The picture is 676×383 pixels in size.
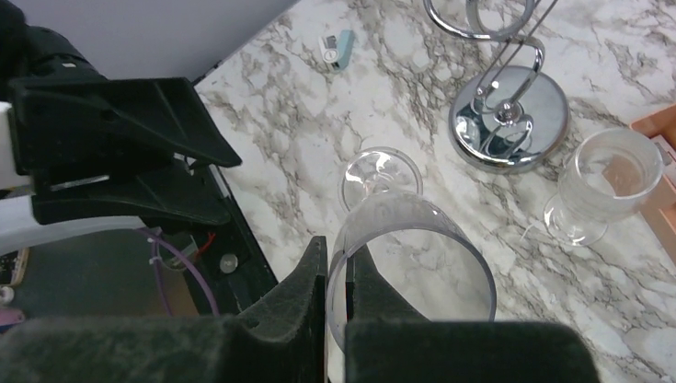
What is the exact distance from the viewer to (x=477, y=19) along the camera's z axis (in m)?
0.313

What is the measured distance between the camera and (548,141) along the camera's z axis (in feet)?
1.517

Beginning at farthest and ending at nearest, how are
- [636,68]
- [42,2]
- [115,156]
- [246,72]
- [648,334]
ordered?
[246,72] → [42,2] → [636,68] → [648,334] → [115,156]

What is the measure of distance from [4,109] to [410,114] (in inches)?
17.32

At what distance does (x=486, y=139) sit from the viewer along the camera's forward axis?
49.0 centimetres

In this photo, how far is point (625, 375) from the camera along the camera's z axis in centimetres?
38.8

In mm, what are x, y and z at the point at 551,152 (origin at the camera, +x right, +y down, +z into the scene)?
(255, -47, 463)

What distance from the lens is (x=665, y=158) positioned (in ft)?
1.358

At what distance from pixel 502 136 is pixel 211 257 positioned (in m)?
0.441

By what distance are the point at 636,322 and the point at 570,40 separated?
353 mm

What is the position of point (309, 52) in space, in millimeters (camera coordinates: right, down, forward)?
(-46, -228, 657)

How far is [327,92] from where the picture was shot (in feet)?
2.036

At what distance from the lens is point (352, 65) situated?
2.028 feet

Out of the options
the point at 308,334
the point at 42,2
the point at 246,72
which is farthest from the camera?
the point at 246,72

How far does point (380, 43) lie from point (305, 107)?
0.151m

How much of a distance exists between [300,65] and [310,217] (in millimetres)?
257

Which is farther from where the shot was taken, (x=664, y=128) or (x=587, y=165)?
(x=664, y=128)

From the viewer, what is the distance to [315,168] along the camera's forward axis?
589 mm

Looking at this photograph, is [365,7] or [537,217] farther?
[365,7]

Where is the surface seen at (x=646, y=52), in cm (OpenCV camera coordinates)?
(38.1, -17.3, 47.1)

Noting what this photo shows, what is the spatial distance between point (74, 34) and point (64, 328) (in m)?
0.721

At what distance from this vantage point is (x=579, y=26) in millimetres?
510

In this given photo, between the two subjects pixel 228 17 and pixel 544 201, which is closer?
pixel 544 201
